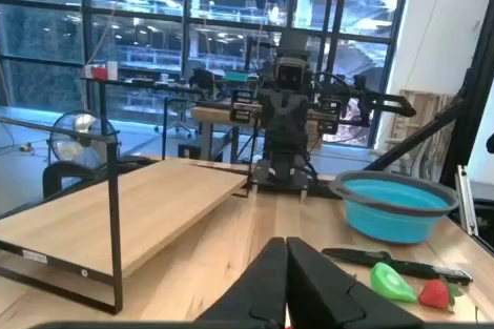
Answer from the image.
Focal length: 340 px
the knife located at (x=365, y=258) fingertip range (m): 0.419
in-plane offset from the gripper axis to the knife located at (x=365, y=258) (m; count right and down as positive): (0.143, 0.203)
